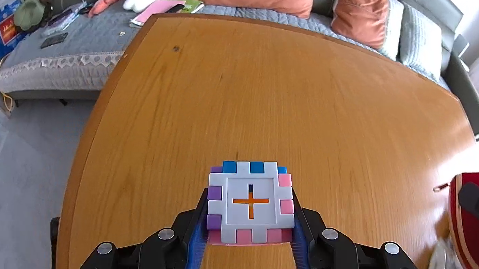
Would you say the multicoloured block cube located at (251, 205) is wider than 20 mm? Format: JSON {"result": true}
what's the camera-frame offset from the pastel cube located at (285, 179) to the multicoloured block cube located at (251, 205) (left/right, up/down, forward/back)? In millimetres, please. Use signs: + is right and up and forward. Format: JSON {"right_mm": -16, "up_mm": -10, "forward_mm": -9}
